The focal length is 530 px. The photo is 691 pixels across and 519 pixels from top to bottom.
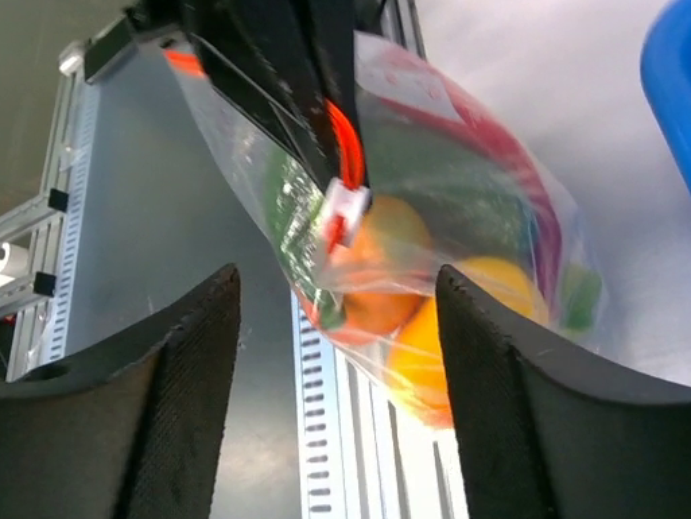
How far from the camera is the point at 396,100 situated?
212mm

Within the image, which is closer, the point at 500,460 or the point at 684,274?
the point at 500,460

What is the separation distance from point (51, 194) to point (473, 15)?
589 mm

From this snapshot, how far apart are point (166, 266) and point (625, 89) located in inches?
17.89

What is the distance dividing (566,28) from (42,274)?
2.132 feet

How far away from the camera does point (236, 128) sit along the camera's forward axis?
240 millimetres

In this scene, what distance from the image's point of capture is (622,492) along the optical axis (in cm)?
5.8

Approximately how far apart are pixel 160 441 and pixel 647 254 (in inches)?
12.69

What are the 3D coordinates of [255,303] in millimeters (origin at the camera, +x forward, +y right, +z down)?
(480, -82, 40)

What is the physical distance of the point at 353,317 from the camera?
218 millimetres

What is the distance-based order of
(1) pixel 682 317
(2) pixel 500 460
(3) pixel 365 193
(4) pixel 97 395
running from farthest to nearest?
(1) pixel 682 317 → (3) pixel 365 193 → (2) pixel 500 460 → (4) pixel 97 395

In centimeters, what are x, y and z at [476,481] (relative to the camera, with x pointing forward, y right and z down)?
(11.0, 2.7, 4.6)

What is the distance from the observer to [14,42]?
141.5 cm

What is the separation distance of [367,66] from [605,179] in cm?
21.4

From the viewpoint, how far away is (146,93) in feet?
2.30

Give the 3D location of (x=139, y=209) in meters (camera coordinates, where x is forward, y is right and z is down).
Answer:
(0.624, -0.246, -0.060)

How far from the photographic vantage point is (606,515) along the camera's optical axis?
62 millimetres

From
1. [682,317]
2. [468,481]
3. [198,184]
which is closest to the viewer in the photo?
[468,481]

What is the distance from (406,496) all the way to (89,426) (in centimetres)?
33.4

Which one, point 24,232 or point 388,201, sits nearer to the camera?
point 388,201

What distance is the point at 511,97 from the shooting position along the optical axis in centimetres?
40.6

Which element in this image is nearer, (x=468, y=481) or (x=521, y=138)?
(x=468, y=481)

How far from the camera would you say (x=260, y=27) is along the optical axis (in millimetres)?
146
